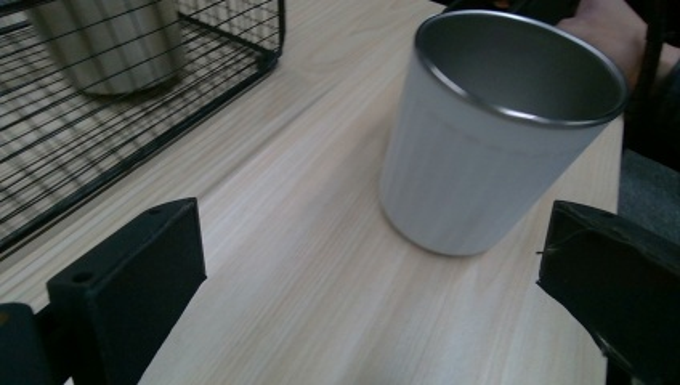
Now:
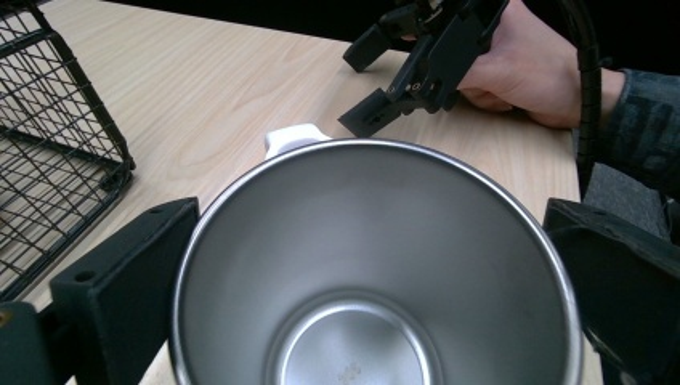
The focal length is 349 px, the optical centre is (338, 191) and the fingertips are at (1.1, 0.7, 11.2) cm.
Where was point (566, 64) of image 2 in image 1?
[636, 35]
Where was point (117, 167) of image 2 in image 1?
[268, 52]
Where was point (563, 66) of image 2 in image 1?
[633, 36]
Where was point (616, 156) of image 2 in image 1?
[659, 119]
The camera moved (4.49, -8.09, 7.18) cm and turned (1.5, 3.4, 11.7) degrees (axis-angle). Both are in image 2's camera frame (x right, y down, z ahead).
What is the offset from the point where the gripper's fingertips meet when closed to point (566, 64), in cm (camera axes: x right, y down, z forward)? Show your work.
Same point in image 1: (636, 35)
Lens distortion: small
With the camera's turn undone = (636, 35) rotated by (-1.5, -3.4, -11.7) degrees = (564, 1)
Disparity in y = 1 - 64 = -63 px
Pixels from centre = 1 - 191 = -190 px
Depth = (focal length * move down - pixels from centre * move ahead) / disparity = (349 * (-8.09) - (-190) * 7.18) / (-63) = (-2823.41 - (-1364.2)) / (-63) = -1459.21 / (-63) = 23.2 cm
Right of the camera ≈ 15.4 cm
Down from the camera ≈ -8.5 cm
Offset = (right, down, depth) - fingertips = (15.4, -8.5, 23.2) - (1.1, 0.7, 11.2) = (14.3, -9.2, 12.0) cm
Between the fingers? no
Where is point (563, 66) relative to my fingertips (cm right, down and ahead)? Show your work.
Same point in image 1: (633, 36)
Lens distortion: small
With the camera's turn undone = (633, 36) rotated by (-1.5, -3.4, -11.7) degrees = (562, 2)
Disparity in y = 2 - 66 = -64 px
Pixels from centre = 2 - 191 = -189 px
Depth = (focal length * move down - pixels from centre * move ahead) / disparity = (349 * (-8.09) - (-189) * 7.18) / (-64) = (-2823.41 - (-1357.02)) / (-64) = -1466.39 / (-64) = 22.9 cm
Right of the camera ≈ 15.0 cm
Down from the camera ≈ -8.3 cm
Offset = (right, down, depth) - fingertips = (15.0, -8.3, 22.9) - (1.1, 0.7, 11.2) = (13.9, -9.0, 11.7) cm
Between the fingers? no
